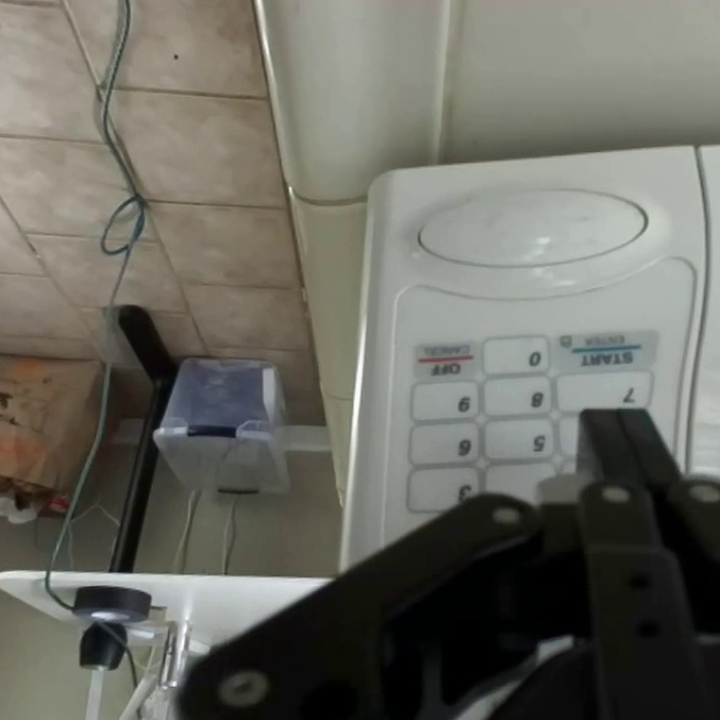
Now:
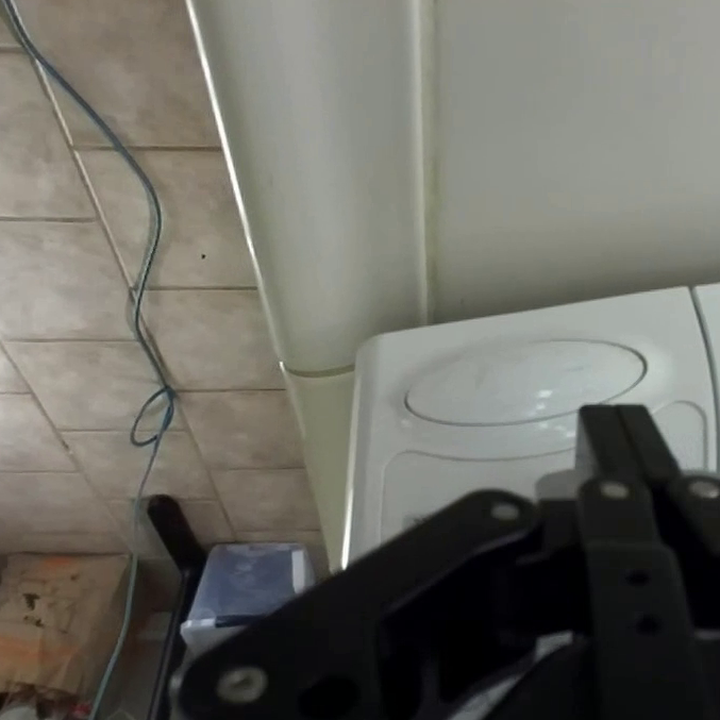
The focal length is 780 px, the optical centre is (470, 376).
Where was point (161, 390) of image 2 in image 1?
[131, 199]
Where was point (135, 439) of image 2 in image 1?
[105, 248]
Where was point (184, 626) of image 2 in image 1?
[157, 433]
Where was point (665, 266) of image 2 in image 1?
[674, 123]
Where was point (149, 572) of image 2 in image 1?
[121, 380]
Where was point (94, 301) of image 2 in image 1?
[59, 97]
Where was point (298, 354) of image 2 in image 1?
[309, 182]
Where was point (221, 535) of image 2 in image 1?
[193, 349]
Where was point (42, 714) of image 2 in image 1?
[20, 504]
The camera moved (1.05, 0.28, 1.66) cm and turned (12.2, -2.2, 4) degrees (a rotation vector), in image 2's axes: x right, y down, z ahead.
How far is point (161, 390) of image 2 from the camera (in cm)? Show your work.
Match in image 1: (131, 199)
Lens distortion: small
Without the rotation = (131, 199) rotated by (-12.2, 2.2, -4) degrees = (168, 391)
Disparity in x = 168 - 161 = 7 px, too small to triangulate
Estimated depth ~ 169.8 cm
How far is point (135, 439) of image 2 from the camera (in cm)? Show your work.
Match in image 1: (105, 248)
Lens distortion: small
Without the rotation = (105, 248) rotated by (-12.2, 2.2, -4) degrees = (142, 440)
Disparity in x = 142 - 135 = 7 px, too small to triangulate
Estimated depth ~ 181.6 cm
